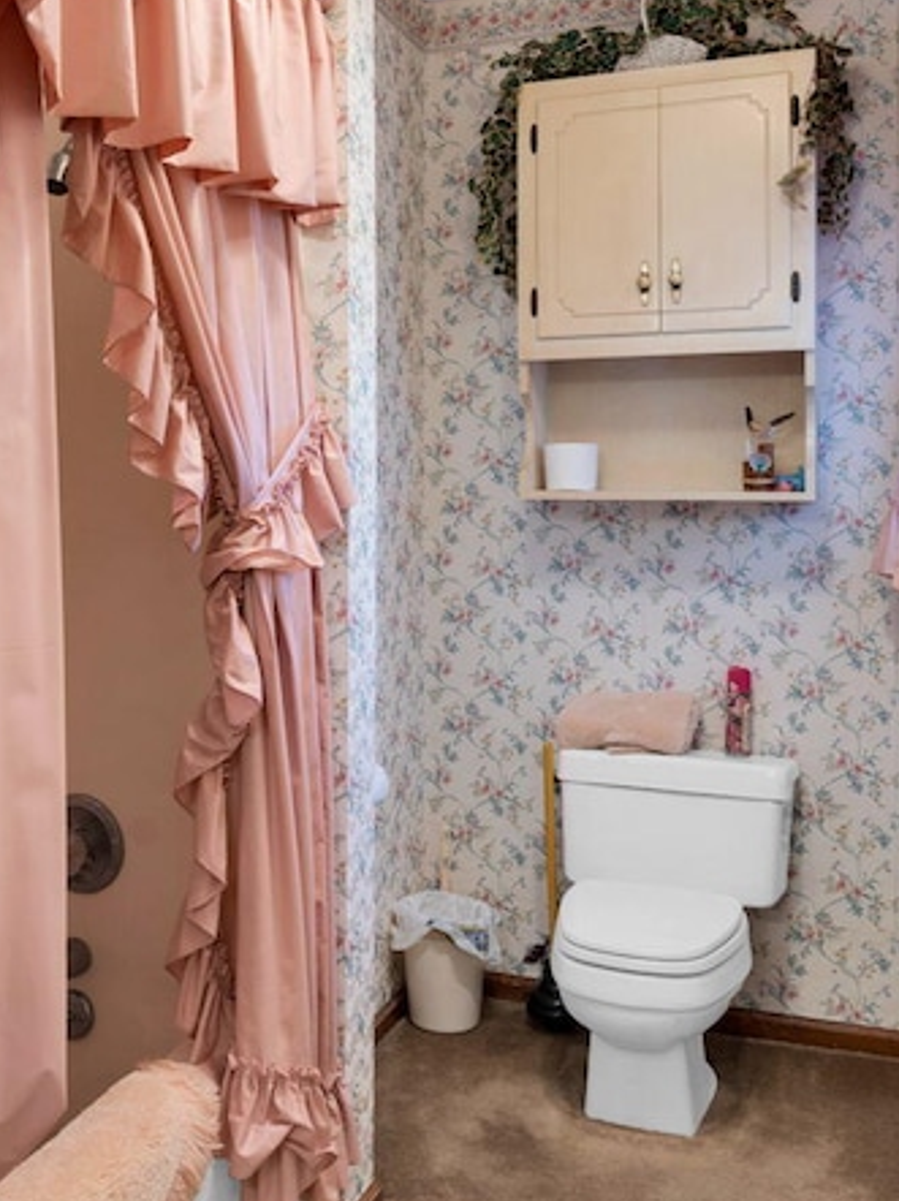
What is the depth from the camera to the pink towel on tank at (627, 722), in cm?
351.0
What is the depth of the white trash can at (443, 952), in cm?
357.2
